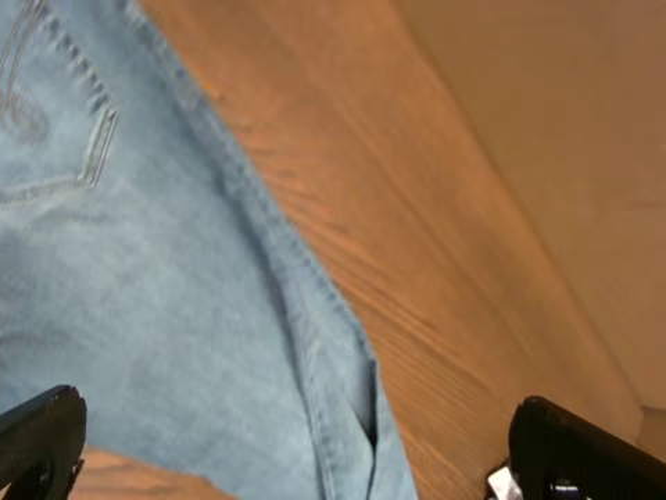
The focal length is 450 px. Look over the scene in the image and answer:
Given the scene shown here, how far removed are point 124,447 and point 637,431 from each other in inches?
43.72

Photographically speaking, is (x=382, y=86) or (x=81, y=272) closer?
(x=81, y=272)

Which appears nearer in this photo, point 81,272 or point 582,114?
point 81,272

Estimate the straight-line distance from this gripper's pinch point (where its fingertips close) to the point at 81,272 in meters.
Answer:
0.278

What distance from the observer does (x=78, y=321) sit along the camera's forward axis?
31.0cm

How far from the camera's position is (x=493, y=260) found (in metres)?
0.654

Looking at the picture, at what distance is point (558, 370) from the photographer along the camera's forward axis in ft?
2.581

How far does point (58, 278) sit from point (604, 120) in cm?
57.3

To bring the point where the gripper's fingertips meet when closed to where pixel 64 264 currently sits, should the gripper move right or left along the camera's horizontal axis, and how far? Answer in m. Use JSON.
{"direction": "left", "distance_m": 0.182}

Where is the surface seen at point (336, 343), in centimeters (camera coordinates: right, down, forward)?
(0.3, 9.7, 46.7)

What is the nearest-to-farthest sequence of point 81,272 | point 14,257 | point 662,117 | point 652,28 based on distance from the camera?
point 14,257 < point 81,272 < point 652,28 < point 662,117

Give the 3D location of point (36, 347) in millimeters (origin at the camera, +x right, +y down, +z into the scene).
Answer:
(-203, 67, 293)

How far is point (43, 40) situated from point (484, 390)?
63.9 centimetres

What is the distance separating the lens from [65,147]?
30.4 centimetres

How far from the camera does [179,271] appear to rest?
35.8 cm

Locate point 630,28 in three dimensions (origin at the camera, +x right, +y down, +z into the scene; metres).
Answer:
(0.280, -0.209, 0.443)

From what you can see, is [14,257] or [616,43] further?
[616,43]

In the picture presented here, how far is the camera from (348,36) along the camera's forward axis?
18.74 inches

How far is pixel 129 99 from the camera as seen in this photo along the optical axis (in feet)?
1.091

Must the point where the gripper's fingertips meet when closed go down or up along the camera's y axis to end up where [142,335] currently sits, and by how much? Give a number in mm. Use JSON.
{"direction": "down", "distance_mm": 32}

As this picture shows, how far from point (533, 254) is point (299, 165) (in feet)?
1.516

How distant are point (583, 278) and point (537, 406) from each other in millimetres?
785

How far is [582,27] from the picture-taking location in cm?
46.0

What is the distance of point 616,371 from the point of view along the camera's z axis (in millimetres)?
950

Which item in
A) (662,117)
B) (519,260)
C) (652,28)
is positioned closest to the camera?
(652,28)

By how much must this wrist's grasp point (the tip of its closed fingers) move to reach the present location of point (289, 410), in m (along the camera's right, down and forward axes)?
(-0.035, 0.119, 0.335)
